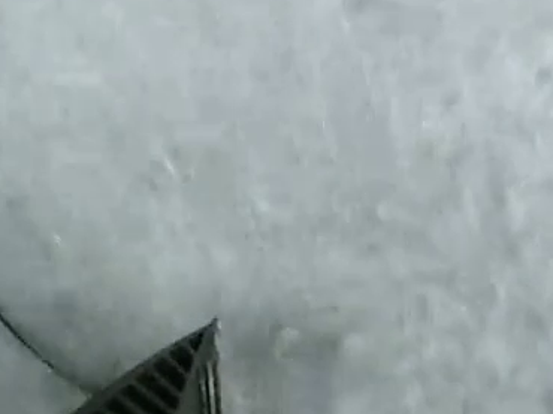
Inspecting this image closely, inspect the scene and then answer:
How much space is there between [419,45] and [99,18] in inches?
6.00

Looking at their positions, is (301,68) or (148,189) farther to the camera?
(301,68)

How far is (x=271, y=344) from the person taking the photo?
227 millimetres

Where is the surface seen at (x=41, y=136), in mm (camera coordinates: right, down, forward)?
(-103, -31, 291)

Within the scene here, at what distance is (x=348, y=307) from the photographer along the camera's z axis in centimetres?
23.2

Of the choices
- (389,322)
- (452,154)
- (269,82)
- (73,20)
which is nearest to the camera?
(389,322)

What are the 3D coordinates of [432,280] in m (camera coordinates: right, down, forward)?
(0.054, 0.025, 0.234)

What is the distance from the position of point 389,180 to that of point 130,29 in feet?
0.49

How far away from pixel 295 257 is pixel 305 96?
78 millimetres

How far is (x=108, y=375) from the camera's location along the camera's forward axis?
227 mm

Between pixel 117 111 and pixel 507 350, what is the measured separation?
18.5 centimetres

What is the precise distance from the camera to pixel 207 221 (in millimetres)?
257

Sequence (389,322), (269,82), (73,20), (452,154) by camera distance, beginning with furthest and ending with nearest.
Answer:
(73,20)
(269,82)
(452,154)
(389,322)

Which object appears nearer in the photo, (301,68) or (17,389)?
(17,389)

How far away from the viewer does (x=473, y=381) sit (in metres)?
0.21

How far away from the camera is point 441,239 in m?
0.24

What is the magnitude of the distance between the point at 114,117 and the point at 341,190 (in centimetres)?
10.6

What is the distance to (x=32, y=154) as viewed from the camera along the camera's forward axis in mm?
286

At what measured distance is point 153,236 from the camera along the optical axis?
25.6 centimetres

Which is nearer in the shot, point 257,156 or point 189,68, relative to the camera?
point 257,156

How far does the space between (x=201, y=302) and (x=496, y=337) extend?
100 millimetres

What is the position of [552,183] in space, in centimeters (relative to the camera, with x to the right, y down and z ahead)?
(10.0, -0.8, 25.1)

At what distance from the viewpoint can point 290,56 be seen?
0.30 m
